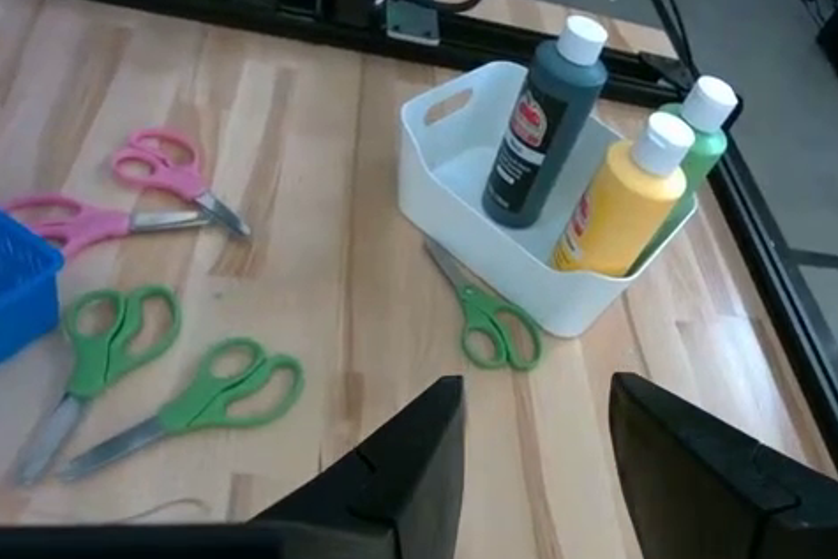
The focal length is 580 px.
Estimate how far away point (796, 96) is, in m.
2.814
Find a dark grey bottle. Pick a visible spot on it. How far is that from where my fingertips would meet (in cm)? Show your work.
Where the fingertips would meet: at (547, 411), depth: about 10.9 cm
Dark grey bottle: at (565, 80), depth: about 35.7 cm
Ahead = object depth - fingertip depth = 35.7 - 10.9 = 24.8 cm
Right of the fingertips: about 3.5 cm
Down from the fingertips: about -16.3 cm
Distance = sqrt(ahead^2 + right^2 + down^2) = sqrt(24.8^2 + 3.5^2 + (-16.3)^2) = 29.9 cm
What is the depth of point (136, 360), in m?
0.318
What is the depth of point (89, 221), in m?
0.358
